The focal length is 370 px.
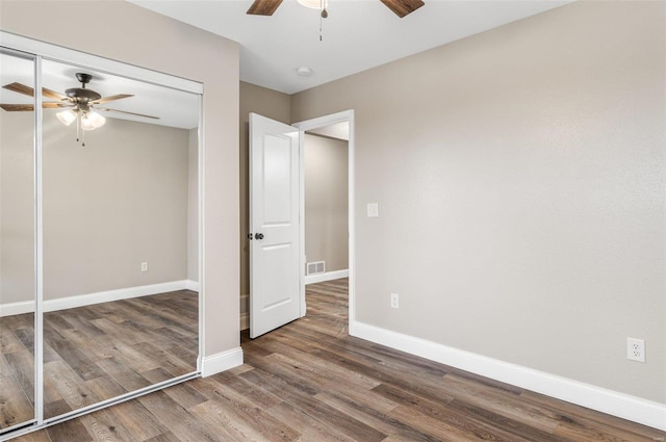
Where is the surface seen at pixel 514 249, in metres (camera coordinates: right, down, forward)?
(1.27, 0.20, 2.60)

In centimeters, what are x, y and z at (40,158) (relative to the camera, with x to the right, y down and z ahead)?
(-163, -35, 205)

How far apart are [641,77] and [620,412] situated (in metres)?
1.95

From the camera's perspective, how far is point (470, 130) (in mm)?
2803

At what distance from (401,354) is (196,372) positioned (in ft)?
5.36

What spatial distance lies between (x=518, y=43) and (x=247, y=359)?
3116mm

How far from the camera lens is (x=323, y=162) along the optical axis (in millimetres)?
6270

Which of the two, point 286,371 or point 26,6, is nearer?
point 26,6

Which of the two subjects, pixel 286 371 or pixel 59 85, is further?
pixel 286 371

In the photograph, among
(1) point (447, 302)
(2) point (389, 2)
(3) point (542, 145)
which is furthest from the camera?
(1) point (447, 302)

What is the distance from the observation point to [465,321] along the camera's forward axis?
284 cm

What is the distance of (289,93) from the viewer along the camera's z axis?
416cm

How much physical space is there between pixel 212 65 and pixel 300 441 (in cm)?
257

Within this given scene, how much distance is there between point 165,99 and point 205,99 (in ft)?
0.90

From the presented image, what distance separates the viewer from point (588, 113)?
2299 mm

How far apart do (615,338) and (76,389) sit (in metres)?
3.27

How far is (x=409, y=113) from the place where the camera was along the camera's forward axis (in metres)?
3.16

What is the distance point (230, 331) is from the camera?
9.45 ft

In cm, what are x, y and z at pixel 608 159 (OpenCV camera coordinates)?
(166, -37, 223)

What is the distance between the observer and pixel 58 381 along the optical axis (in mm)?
2201

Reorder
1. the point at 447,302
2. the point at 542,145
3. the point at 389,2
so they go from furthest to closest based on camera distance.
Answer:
the point at 447,302
the point at 542,145
the point at 389,2

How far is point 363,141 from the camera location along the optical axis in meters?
3.48

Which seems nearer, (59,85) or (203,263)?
(59,85)
